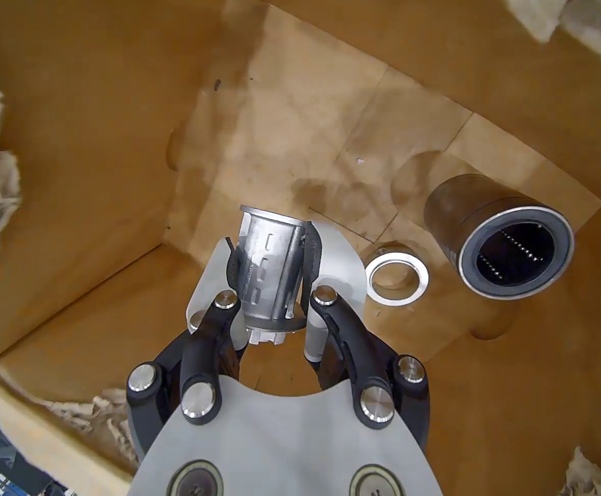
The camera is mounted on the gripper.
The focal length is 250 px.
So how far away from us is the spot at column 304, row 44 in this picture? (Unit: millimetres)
147 mm
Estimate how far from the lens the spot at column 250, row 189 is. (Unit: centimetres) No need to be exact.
20 cm
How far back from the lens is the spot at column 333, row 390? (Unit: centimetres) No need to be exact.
6 cm
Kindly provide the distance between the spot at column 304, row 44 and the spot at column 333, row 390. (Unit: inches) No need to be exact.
7 in
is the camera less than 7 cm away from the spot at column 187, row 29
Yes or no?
no
